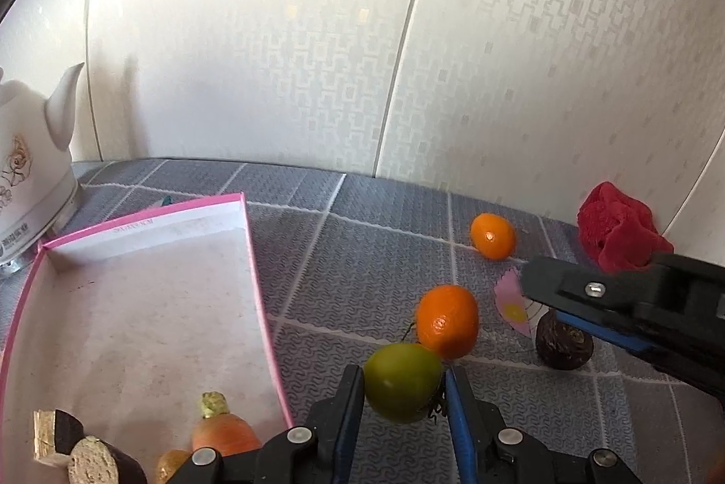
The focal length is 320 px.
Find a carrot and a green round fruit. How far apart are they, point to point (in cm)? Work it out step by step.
Carrot: at (221, 431), depth ≈ 10.1 cm
Green round fruit: at (404, 374), depth ≈ 11.2 cm
Difference across the image ≈ 7.4 cm
Depth difference = 11.2 - 10.1 = 1.1 cm
Straight-line distance = √(difference across the image² + depth difference²) = √(7.4² + 1.1²) = 7.5 cm
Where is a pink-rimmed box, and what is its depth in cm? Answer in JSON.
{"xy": [140, 313], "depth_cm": 14.8}
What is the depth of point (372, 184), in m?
0.287
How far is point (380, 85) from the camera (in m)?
0.241
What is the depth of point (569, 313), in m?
0.104
